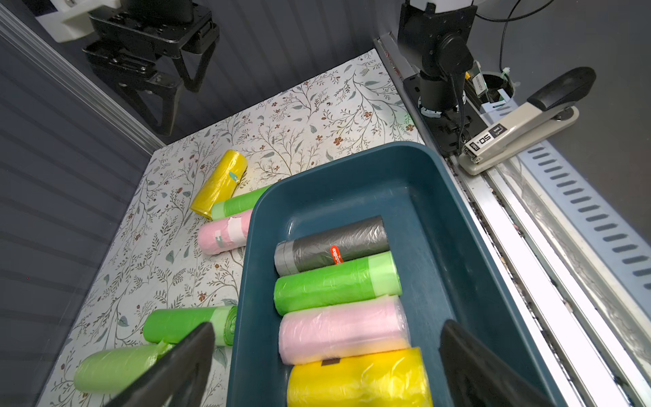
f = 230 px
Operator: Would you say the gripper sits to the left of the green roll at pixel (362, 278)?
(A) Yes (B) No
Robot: (A)
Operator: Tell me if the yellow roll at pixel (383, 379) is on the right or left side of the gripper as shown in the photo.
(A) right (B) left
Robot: (A)
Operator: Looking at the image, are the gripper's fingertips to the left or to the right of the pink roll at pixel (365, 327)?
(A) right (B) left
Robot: (B)
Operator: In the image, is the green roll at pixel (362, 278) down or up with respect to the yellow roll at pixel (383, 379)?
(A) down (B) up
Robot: (B)
